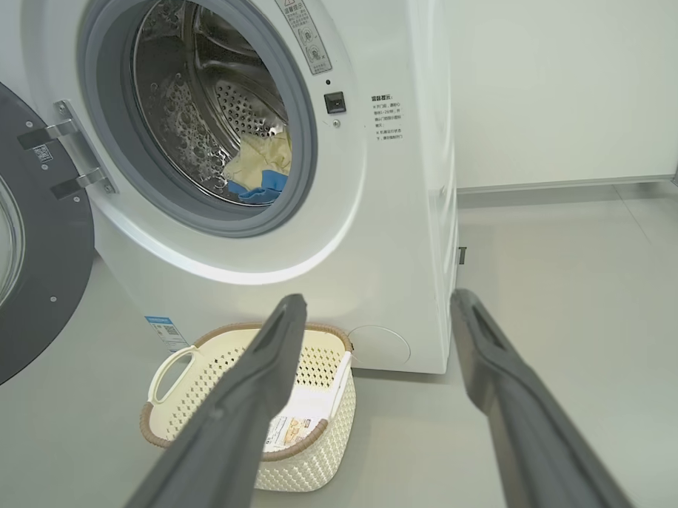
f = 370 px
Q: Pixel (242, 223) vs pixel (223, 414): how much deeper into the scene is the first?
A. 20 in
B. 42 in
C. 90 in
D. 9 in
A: A.
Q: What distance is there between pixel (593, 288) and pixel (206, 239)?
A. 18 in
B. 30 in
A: B.
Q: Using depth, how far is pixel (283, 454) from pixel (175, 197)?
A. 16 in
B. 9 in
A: A.
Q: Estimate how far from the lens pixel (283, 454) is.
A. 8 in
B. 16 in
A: B.
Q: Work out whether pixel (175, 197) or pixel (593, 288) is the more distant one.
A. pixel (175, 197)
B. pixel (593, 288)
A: B.
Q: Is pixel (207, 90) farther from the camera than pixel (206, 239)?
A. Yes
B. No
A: A.
